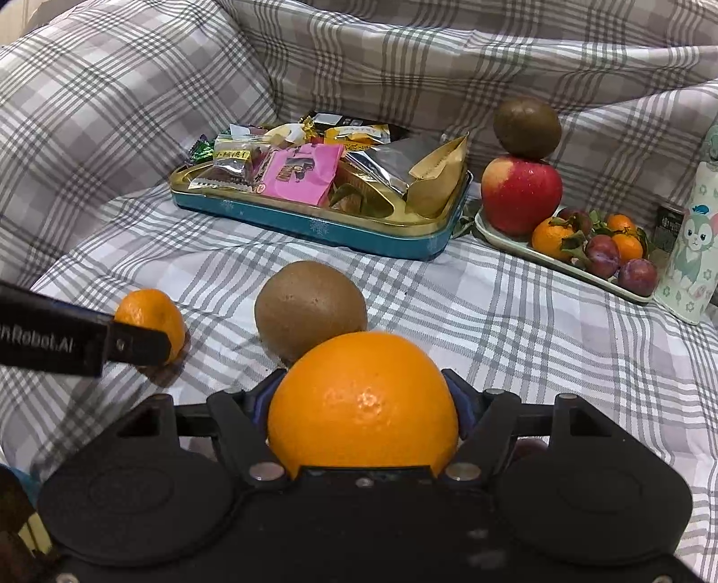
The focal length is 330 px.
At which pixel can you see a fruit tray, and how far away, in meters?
(557, 265), 0.244 meters

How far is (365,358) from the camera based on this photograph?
0.095 metres

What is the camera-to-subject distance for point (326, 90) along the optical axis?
15.14 inches

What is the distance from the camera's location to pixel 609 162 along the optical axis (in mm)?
272

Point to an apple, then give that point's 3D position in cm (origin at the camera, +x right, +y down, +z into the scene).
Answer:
[521,195], at (12.9, -8.3, 25.1)

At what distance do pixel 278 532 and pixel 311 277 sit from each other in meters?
0.131

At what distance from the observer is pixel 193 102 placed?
331mm

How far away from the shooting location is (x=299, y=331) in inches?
6.03

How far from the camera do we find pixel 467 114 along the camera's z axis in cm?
34.4

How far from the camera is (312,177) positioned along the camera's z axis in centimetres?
27.2

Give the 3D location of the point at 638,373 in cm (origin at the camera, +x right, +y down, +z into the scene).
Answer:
(18.8, 5.5, 17.1)

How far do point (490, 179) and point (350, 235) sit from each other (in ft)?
0.441

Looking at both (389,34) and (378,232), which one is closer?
(378,232)

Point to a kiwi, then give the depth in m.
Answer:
(527, 121), 0.227 m

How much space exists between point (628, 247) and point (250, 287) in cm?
33.6

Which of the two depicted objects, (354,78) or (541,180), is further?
(354,78)

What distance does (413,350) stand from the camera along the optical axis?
0.340 feet

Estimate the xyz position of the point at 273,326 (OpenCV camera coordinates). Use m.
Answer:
(-0.045, 0.015, 0.155)

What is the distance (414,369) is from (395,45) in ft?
1.083

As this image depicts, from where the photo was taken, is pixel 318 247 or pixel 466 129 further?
pixel 466 129
